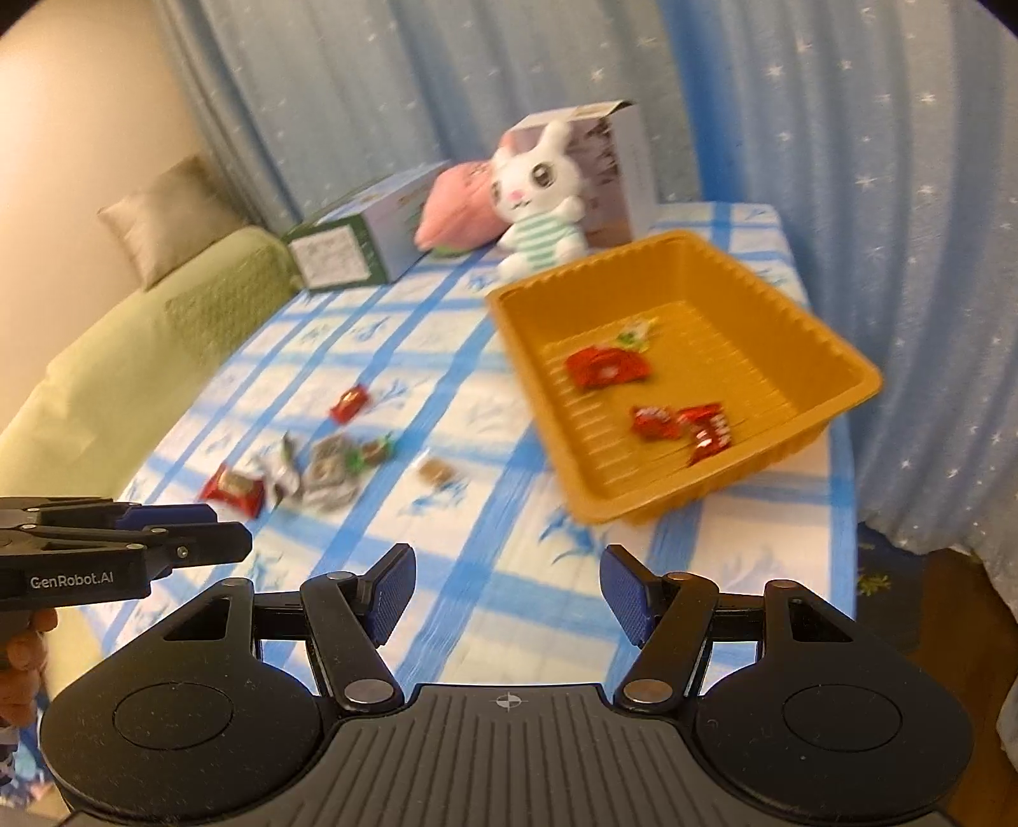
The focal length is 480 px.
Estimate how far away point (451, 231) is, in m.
0.63
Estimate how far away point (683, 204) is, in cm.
64.8
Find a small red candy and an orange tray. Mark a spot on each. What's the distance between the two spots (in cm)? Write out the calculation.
Small red candy: pixel (348, 406), depth ≈ 47.1 cm
Orange tray: pixel (733, 343), depth ≈ 37.6 cm
Gap in the image plane ≈ 36.2 cm
Depth gap = 47.1 − 37.6 = 9.5 cm
Total distance = √(gap in the image plane² + depth gap²) = √(36.2² + 9.5²) = 37.4 cm
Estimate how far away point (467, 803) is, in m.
0.04
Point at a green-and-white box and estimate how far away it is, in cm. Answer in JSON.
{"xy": [358, 242], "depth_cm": 65.3}
